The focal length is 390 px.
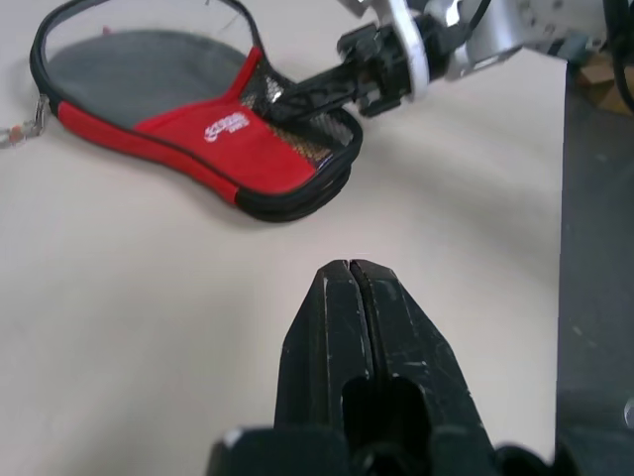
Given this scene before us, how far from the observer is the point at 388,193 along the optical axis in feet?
0.952

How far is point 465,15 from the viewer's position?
0.255m

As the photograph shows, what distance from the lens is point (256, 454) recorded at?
48 mm

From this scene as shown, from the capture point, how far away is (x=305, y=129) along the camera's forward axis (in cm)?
29.5

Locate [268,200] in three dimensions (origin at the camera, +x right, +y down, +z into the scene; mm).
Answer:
(-27, -25, 239)

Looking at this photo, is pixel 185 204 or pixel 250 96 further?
pixel 250 96

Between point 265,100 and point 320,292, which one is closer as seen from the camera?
point 320,292

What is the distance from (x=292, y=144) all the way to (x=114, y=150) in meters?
0.123

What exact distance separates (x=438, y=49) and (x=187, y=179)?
0.186m

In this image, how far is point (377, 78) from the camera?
10.05 inches

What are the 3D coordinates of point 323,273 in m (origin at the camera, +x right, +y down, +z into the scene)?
(0.002, 0.007, 0.083)

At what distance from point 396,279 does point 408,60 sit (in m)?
0.206

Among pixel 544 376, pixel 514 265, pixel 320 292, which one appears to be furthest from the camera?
pixel 514 265

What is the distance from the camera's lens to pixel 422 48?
0.799 ft

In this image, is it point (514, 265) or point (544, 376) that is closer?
point (544, 376)

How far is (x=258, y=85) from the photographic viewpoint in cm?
30.5

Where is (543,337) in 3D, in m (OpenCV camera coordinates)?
(0.135, 0.056, 0.227)

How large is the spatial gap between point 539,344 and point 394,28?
21.0cm

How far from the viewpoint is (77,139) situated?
26.9 centimetres

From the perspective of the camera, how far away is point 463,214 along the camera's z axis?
0.953 feet

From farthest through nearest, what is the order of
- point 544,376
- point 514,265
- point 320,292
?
point 514,265 > point 544,376 > point 320,292

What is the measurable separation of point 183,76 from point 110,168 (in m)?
0.126

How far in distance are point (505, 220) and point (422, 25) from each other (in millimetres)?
153
